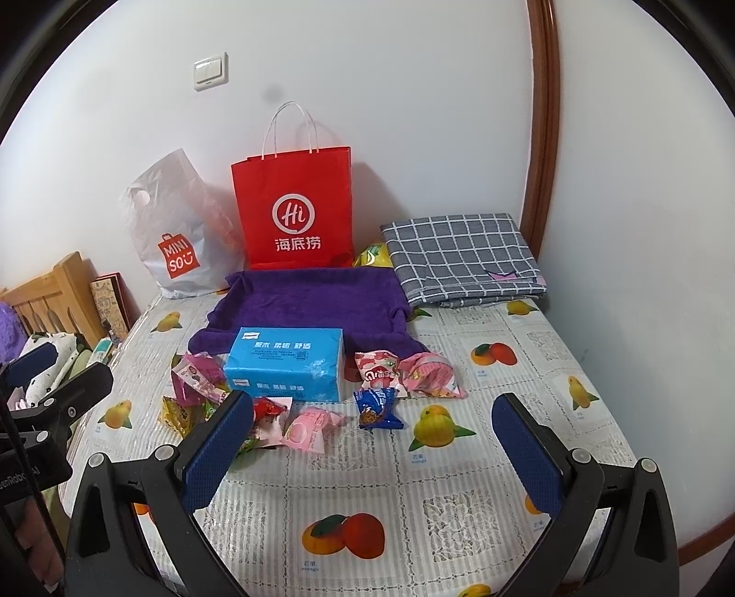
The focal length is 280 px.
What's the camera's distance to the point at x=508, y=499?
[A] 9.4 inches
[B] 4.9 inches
[A]
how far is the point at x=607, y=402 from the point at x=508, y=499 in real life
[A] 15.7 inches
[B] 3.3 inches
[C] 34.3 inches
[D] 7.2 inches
[A]
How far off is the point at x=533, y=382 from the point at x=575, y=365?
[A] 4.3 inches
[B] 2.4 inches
[A]
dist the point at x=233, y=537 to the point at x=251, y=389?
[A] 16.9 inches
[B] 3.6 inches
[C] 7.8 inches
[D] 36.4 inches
[C]
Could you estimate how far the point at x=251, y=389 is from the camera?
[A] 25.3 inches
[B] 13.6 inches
[B]
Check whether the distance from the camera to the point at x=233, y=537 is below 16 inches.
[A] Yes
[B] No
[A]
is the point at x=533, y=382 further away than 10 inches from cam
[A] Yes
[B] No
[A]
